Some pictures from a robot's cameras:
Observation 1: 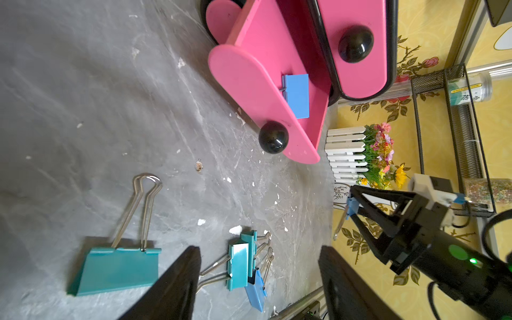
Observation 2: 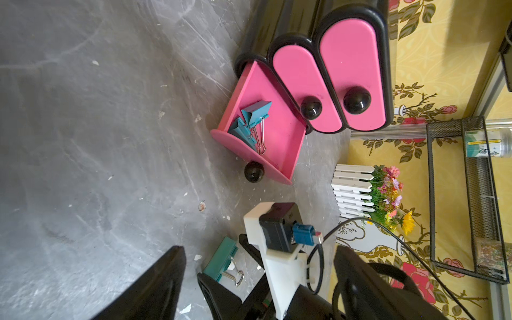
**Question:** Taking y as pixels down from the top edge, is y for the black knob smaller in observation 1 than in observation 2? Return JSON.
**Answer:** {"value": "yes"}

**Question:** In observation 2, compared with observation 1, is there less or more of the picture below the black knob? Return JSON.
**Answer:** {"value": "less"}

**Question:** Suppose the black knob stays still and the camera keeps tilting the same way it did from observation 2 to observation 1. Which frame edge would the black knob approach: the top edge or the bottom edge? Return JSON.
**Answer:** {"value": "the top edge"}

